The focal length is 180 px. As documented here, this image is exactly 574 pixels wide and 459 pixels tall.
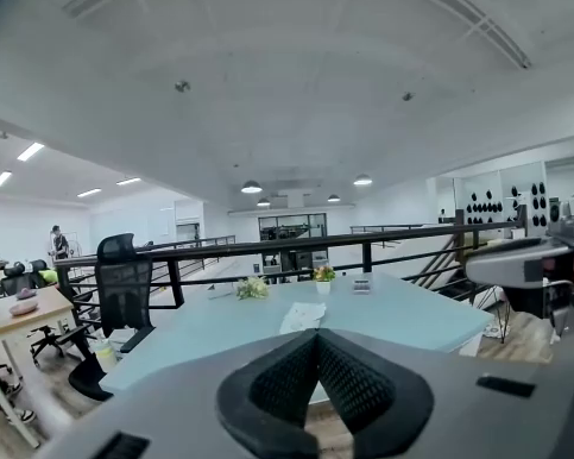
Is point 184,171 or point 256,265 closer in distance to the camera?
point 184,171

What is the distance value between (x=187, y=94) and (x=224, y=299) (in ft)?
10.878

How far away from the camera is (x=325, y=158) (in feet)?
16.722

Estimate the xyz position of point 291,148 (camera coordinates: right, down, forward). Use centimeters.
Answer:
(8.8, -214.1, 452.3)

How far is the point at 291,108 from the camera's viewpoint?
3.140 meters

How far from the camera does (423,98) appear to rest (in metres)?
2.332

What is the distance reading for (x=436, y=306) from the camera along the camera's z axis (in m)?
0.521

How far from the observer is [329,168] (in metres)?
5.654

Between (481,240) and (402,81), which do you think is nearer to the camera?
(402,81)

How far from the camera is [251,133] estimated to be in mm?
3836

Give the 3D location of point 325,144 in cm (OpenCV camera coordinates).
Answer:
(94.4, -223.7, 438.5)

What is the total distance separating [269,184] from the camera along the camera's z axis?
6.628 meters

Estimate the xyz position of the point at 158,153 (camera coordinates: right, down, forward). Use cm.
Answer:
(-228.9, -132.7, 279.8)

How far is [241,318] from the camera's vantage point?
0.658 m

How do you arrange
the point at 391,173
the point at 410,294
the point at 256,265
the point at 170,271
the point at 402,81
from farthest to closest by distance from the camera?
the point at 256,265 → the point at 391,173 → the point at 402,81 → the point at 170,271 → the point at 410,294

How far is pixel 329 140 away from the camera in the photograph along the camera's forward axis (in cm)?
421.5

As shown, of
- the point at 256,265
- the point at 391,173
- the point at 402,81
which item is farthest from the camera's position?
the point at 256,265

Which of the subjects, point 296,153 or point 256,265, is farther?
point 256,265

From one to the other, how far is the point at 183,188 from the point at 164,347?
4.162 meters

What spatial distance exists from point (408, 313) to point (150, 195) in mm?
6491

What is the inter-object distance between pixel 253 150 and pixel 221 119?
53.10 inches

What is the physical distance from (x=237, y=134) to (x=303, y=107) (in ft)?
5.236

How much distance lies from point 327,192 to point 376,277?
6.333 meters
